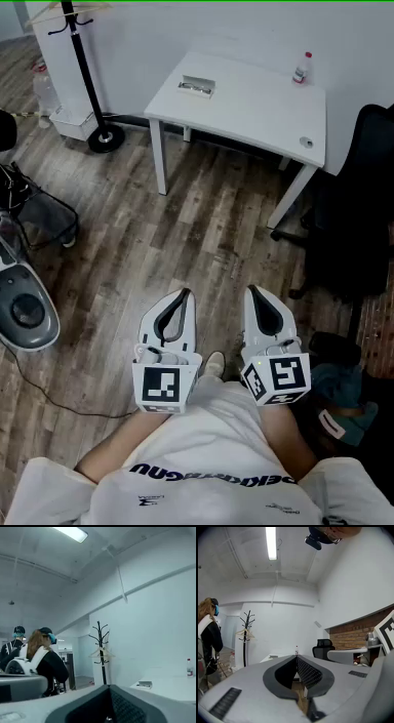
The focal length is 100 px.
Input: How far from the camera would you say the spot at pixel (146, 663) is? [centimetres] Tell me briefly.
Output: The depth is 130 centimeters.
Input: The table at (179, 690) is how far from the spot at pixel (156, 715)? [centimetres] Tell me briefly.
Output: Estimated: 103 centimeters.
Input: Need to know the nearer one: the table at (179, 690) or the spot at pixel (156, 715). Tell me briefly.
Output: It's the spot at pixel (156, 715).
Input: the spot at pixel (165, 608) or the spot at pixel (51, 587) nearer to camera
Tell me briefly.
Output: The spot at pixel (165, 608).
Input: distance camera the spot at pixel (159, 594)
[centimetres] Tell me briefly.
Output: Maybe 131 centimeters.
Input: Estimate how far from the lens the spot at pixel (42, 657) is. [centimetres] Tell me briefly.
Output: Approximately 86 centimeters.
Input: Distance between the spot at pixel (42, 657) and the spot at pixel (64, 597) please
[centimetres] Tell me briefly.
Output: Approximately 348 centimeters.
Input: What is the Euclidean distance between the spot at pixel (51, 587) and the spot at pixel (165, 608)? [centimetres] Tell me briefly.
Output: approx 398 centimeters
